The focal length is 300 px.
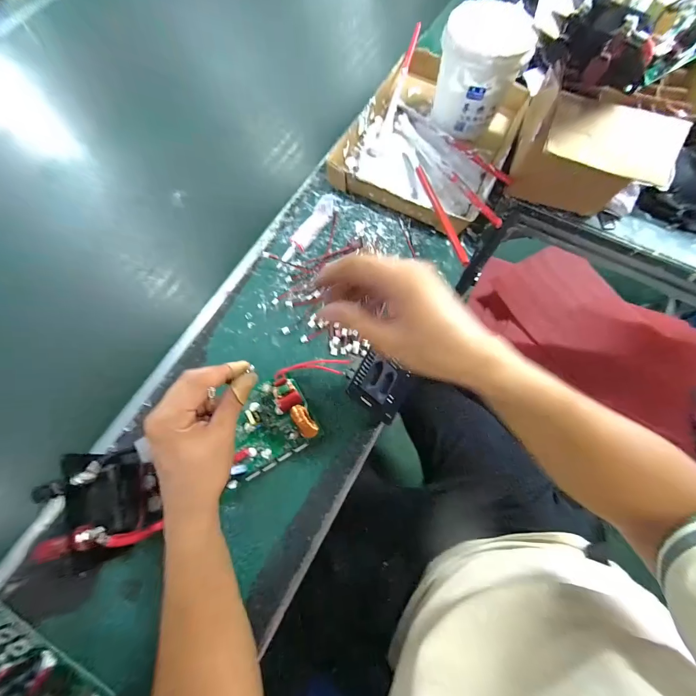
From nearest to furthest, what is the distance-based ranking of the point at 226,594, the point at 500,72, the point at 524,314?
the point at 226,594, the point at 500,72, the point at 524,314

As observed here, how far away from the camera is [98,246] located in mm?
1084

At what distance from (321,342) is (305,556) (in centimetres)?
24.7

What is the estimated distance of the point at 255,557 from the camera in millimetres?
325

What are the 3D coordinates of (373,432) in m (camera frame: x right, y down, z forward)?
(0.031, 0.103, 0.363)

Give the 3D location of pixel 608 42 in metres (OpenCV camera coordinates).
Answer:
(0.243, -0.286, 0.276)

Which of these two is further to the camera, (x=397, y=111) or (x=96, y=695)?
(x=397, y=111)

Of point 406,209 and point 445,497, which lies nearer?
point 406,209

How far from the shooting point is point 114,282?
1.155m

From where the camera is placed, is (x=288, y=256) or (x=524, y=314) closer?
(x=288, y=256)

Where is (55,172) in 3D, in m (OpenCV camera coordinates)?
(-0.929, -0.558, 0.938)

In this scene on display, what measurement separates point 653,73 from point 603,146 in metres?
0.136

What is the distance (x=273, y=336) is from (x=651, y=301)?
144.3 centimetres

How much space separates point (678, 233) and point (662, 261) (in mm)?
67

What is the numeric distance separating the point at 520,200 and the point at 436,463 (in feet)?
1.525

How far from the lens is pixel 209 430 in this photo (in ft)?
0.801

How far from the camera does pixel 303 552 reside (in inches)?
12.90

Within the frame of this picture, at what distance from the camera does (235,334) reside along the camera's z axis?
0.398 meters

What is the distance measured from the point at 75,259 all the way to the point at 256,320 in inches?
41.73

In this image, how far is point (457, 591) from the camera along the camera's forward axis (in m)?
0.341

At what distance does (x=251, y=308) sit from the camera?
41.0 cm

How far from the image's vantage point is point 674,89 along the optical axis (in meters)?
0.336

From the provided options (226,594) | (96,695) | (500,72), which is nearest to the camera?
(226,594)
